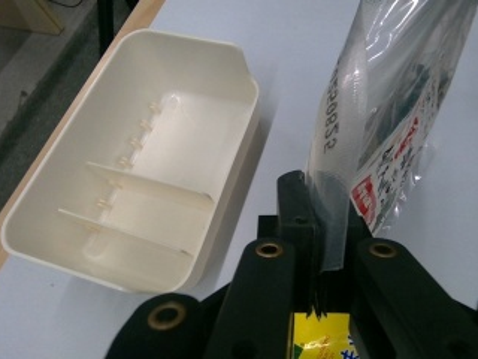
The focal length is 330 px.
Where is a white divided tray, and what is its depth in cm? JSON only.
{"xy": [153, 199], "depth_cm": 34.0}
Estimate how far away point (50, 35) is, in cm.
139.5
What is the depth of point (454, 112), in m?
0.354
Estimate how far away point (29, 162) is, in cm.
113.1
